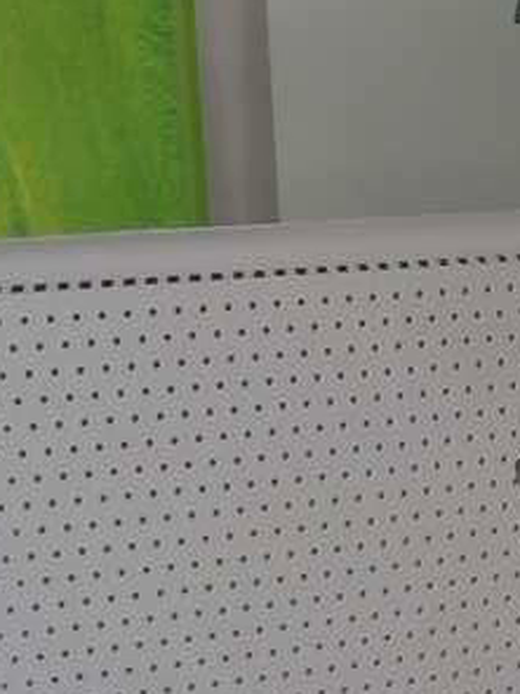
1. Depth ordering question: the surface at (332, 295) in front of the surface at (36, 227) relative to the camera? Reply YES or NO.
YES
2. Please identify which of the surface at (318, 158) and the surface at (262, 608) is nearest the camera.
the surface at (262, 608)
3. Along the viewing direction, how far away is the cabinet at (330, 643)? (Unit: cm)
about 64.5 cm
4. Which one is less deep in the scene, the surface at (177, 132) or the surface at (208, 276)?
the surface at (208, 276)
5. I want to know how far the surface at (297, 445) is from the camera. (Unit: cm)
about 62.2 cm
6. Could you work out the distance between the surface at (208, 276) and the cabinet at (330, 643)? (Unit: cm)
about 26.5 cm
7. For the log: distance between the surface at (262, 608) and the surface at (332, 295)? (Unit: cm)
about 21.6 cm
